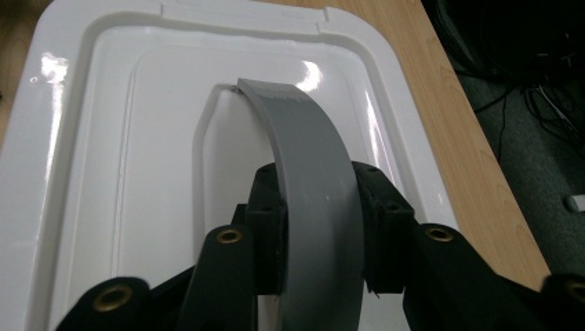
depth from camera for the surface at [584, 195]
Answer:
128.1 centimeters.
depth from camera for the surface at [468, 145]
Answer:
35.0 centimeters.
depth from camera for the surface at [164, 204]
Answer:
16.4 centimeters.
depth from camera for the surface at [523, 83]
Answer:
145.9 centimeters.
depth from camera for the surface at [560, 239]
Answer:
120.7 centimeters.
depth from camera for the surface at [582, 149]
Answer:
145.1 centimeters.
